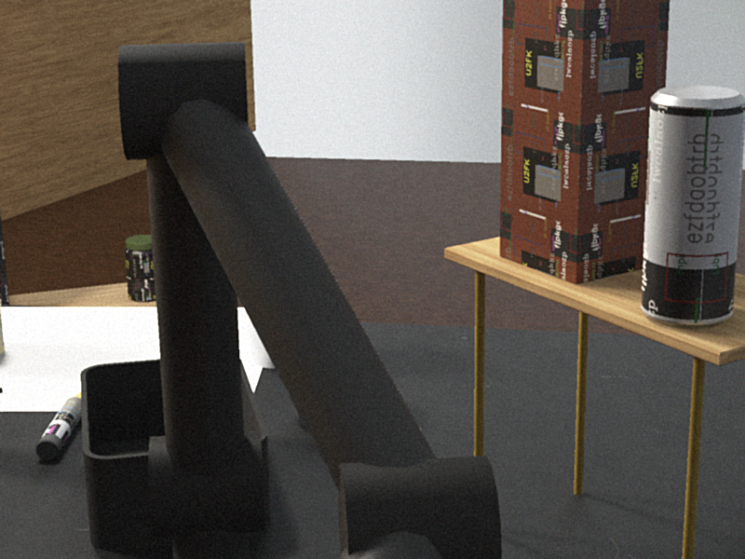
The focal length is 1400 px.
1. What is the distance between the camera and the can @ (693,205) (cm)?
78.7cm.
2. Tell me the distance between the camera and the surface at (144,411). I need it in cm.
117.6cm.
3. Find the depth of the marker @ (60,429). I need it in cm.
116.9cm.
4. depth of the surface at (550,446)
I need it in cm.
116.3cm.
